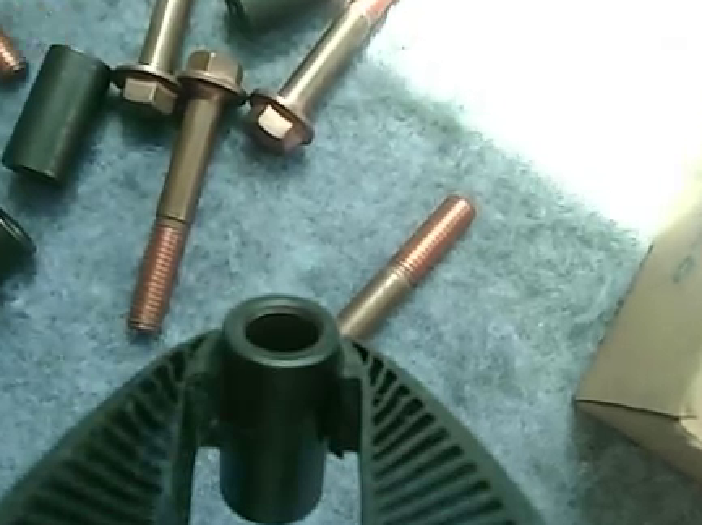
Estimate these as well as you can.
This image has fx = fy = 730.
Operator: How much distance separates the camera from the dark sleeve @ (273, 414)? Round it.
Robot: 11 cm
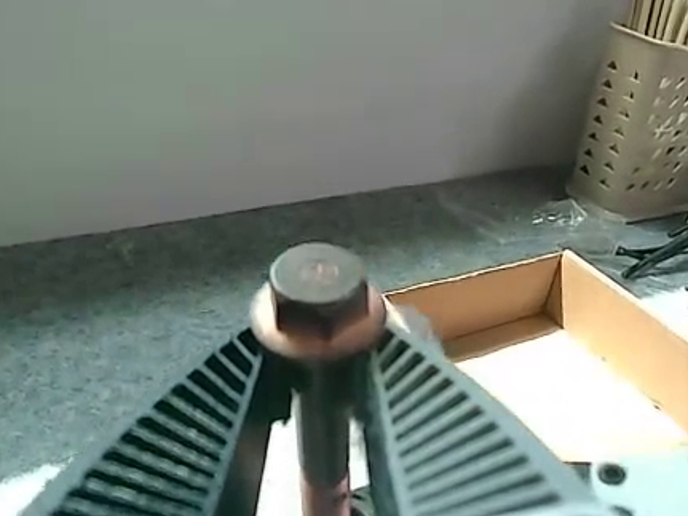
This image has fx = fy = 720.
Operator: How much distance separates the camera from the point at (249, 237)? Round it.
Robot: 53 cm
